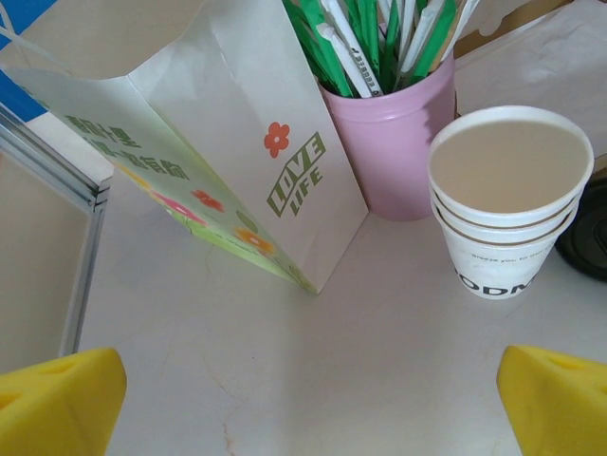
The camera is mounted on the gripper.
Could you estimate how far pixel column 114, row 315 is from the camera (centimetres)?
45.8cm.
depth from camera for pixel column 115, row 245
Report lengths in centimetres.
53.2cm.
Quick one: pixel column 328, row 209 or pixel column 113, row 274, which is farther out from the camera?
Pixel column 113, row 274.
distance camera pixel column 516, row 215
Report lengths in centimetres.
19.9cm.
